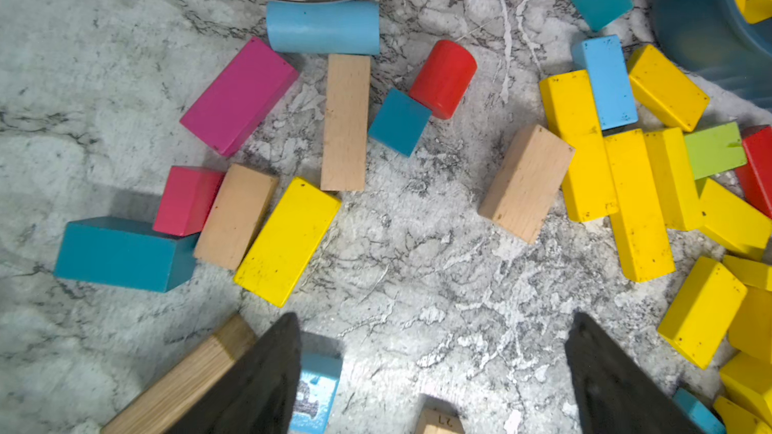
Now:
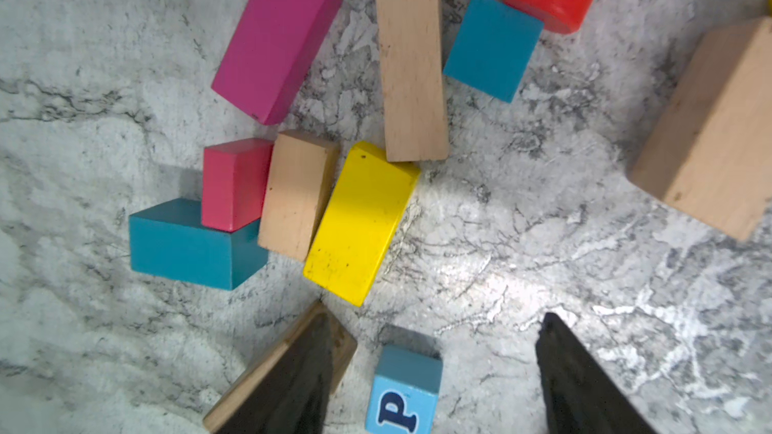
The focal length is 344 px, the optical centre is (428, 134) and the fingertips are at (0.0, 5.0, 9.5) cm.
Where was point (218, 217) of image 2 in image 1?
[172, 224]
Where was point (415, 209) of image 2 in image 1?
[334, 231]
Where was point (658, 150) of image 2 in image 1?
[492, 193]
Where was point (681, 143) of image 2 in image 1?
[502, 187]
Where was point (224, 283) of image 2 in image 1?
[158, 285]
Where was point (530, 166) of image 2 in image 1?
[419, 202]
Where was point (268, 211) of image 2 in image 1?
[209, 226]
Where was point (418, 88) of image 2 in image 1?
[349, 141]
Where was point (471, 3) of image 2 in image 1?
[388, 93]
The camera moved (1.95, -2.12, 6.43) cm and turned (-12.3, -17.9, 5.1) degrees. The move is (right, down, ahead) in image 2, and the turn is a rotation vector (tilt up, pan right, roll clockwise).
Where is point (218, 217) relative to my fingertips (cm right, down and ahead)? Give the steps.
Same point in image 1: (172, 224)
Lens distortion: small
Without the rotation = (172, 224) rotated by (12.3, 17.9, -5.1) degrees = (321, 154)
Disparity in x = 321 - 218 = 103 px
Pixels from centre = 321 - 428 = -107 px
Depth = (focal length * move right - pixels from centre * move ahead) / disparity = (344 * 1.95 - (-107) * 6.43) / 103 = (670.8 - (-688.01)) / 103 = 1358.81 / 103 = 13.2 cm
Right of the camera ≈ -8.1 cm
Down from the camera ≈ 3.0 cm
From the fingertips = (right, down, depth) - fingertips = (-8.1, 3.0, 13.2) - (0.0, 5.0, 9.5) = (-8.1, -2.0, 3.7) cm
Between the fingers? no
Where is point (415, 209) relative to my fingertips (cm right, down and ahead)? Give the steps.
Same point in image 1: (334, 231)
Lens distortion: small
Without the rotation = (334, 231) rotated by (12.3, 17.9, -5.1) degrees = (450, 155)
Disparity in y = 155 - 209 = -54 px
Pixels from centre = 155 - 134 = 21 px
Depth = (focal length * move down - pixels from centre * move ahead) / disparity = (344 * (-2.12) - 21 * 6.43) / (-54) = (-729.28 - 135.03) / (-54) = -864.31 / (-54) = 16.0 cm
Right of the camera ≈ -0.6 cm
Down from the camera ≈ 3.3 cm
From the fingertips = (right, down, depth) - fingertips = (-0.6, 3.3, 16.0) - (0.0, 5.0, 9.5) = (-0.6, -1.7, 6.5) cm
Between the fingers? no
